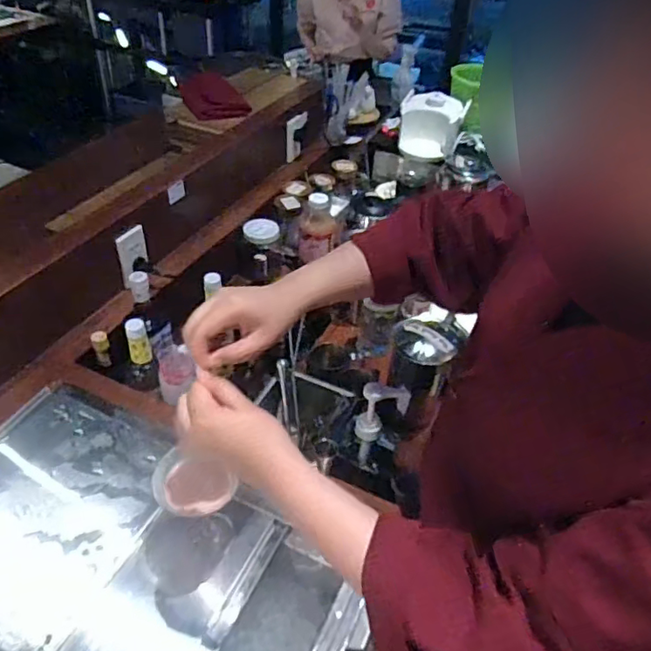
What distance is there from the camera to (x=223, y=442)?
1.582 feet

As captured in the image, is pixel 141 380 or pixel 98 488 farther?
pixel 141 380

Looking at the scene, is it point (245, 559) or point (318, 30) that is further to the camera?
point (318, 30)

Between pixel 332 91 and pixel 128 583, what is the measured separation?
1313mm

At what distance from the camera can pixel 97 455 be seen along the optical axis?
0.823 m

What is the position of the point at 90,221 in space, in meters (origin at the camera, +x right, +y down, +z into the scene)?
(-0.505, -0.224, 1.183)

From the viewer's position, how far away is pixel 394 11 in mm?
1876

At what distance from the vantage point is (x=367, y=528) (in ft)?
1.541

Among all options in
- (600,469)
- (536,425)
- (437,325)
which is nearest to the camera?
(600,469)

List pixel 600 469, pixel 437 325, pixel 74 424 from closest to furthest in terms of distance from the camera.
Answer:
pixel 600 469 < pixel 74 424 < pixel 437 325

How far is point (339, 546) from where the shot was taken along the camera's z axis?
46.3cm

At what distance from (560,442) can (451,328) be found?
0.523 meters

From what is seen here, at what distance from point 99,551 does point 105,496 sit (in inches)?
3.00

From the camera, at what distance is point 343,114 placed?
1580mm

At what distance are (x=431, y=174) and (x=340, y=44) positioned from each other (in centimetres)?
75.4

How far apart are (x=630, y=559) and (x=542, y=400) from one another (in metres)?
0.165

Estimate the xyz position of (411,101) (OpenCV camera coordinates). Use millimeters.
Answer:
(247, -642, 1581)

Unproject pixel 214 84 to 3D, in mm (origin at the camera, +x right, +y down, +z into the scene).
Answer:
(-273, -592, 1352)

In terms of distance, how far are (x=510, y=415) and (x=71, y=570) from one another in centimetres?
58.2

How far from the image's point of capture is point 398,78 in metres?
1.824

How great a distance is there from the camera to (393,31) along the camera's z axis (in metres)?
1.969

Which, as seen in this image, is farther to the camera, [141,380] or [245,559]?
[141,380]

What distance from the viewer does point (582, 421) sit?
1.592ft
